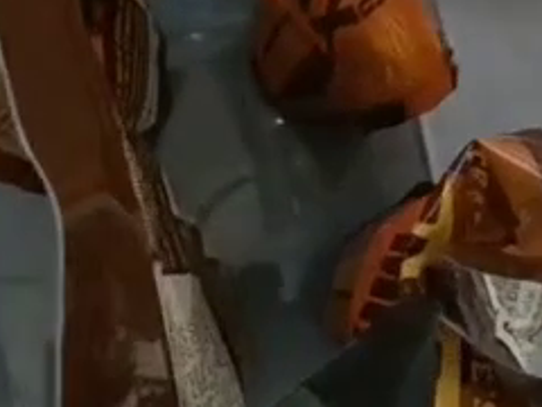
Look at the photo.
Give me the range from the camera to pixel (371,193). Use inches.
About 7.9 in

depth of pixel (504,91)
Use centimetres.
About 20.9 cm

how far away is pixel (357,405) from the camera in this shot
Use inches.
About 2.8 in

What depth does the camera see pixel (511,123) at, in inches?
About 8.2 in

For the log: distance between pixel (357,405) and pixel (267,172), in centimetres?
About 13.5 cm

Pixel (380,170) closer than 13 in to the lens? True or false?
True

